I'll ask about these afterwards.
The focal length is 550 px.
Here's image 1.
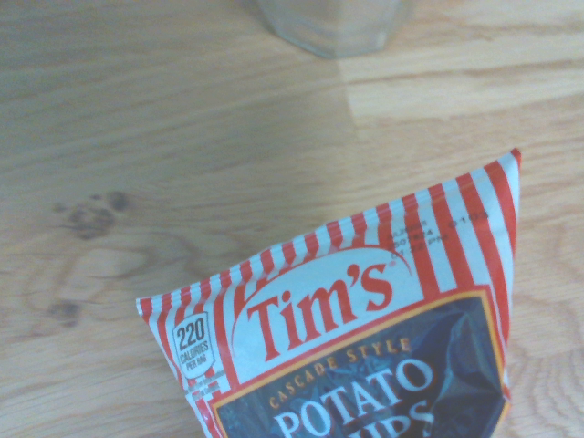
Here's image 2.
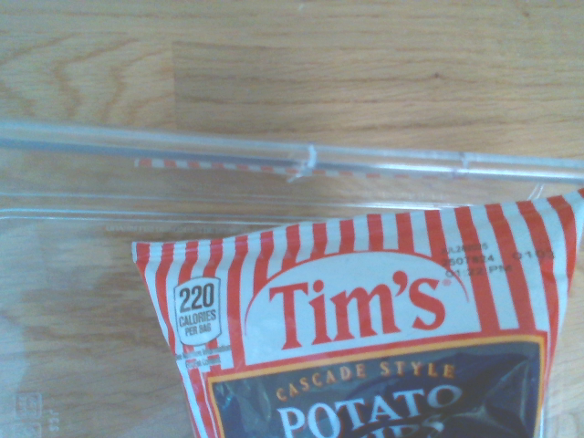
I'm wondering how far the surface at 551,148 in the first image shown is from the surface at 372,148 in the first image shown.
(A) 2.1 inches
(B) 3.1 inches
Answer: (B) 3.1 inches
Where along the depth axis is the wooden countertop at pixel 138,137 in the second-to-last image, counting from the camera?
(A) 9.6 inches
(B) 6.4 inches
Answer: (A) 9.6 inches
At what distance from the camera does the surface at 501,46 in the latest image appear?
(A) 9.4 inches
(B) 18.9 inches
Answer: (A) 9.4 inches
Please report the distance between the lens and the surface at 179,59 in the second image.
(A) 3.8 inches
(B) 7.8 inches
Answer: (B) 7.8 inches
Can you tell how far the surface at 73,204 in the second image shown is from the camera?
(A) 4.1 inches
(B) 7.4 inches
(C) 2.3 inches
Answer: (B) 7.4 inches
